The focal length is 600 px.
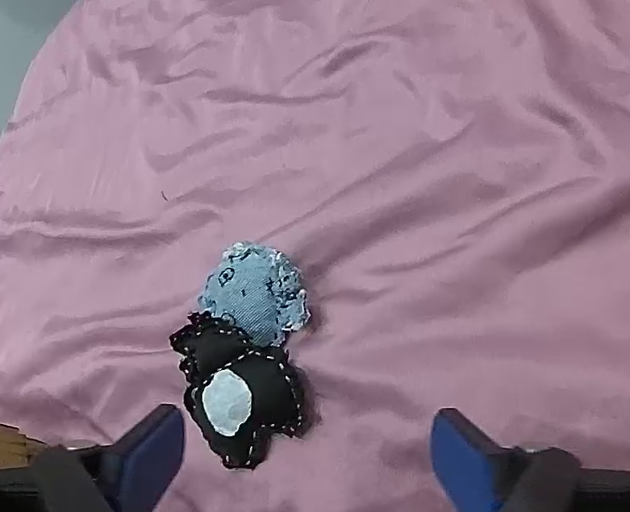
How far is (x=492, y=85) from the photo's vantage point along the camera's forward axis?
0.868 ft

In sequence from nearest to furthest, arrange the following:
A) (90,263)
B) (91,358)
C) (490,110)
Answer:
(490,110), (91,358), (90,263)

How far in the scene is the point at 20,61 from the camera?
4.770ft

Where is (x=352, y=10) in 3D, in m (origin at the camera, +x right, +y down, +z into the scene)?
(0.023, -0.148, 0.340)

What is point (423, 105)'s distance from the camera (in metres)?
0.28

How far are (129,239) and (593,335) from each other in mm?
289

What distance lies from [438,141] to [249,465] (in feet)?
0.56

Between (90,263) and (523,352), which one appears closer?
(523,352)

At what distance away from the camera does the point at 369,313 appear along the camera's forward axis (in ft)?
0.84

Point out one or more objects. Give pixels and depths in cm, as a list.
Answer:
- black toy (246, 398): 24.7 cm
- denim toy (262, 289): 27.9 cm

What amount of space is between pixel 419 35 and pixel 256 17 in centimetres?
14.5

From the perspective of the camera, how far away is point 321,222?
294 millimetres

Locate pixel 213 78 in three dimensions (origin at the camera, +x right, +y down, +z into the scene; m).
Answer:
(-0.070, -0.123, 0.402)

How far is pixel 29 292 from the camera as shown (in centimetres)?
43.8

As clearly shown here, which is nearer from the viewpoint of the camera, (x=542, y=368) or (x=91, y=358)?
(x=542, y=368)

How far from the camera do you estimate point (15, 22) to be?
1420mm

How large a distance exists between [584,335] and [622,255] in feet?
0.11

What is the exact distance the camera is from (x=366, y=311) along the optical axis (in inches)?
10.17
